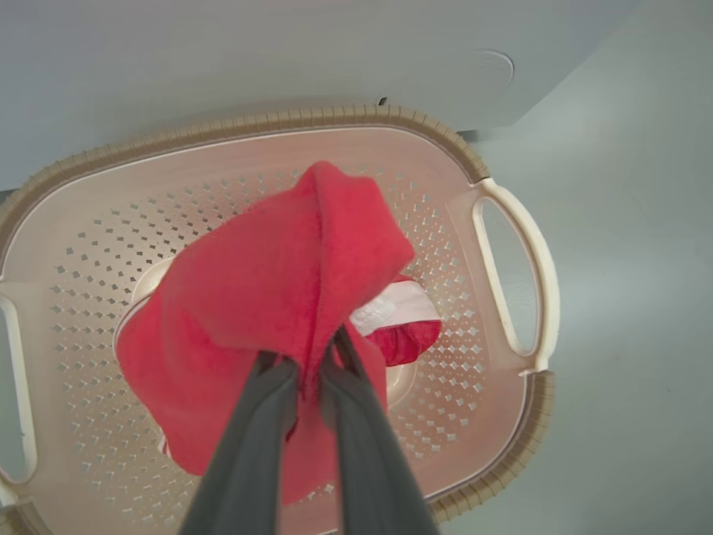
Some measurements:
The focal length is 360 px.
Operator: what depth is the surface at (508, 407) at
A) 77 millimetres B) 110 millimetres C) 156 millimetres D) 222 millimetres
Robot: D
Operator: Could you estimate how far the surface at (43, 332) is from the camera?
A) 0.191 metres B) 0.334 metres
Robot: A
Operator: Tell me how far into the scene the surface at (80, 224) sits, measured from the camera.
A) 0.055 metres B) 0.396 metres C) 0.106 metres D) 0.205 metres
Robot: D
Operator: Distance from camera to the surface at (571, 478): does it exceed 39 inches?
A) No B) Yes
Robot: A
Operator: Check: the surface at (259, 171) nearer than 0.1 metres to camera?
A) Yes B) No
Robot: B
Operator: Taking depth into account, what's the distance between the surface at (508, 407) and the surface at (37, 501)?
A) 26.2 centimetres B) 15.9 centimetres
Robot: A
